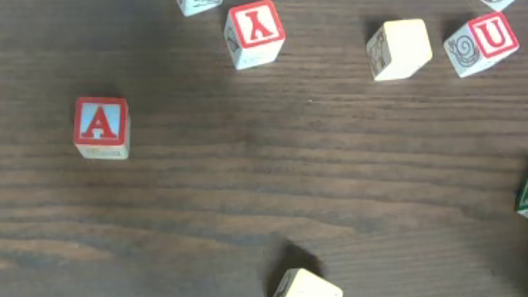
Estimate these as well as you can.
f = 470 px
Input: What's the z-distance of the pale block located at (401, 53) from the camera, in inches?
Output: 12.1 inches
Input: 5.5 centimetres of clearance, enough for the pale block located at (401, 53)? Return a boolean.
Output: True
